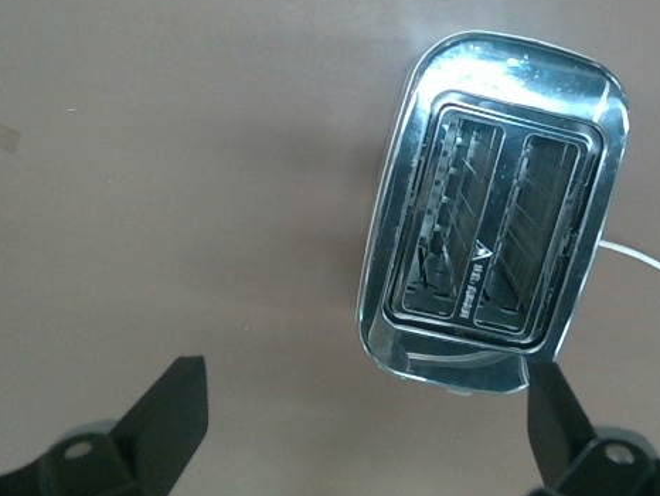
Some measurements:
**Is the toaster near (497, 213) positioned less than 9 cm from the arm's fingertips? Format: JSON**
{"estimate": false}

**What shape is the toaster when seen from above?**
It is a rectangle with rounded corners.

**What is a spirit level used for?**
A spirit level is used to check whether a surface is perfectly horizontal or vertical.

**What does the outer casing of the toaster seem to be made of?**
Shiny metal

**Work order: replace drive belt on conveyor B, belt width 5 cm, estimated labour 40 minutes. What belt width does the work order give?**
The work order gives a belt width of 5 cm.

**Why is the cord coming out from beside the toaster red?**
The cord isn't red; it is white.

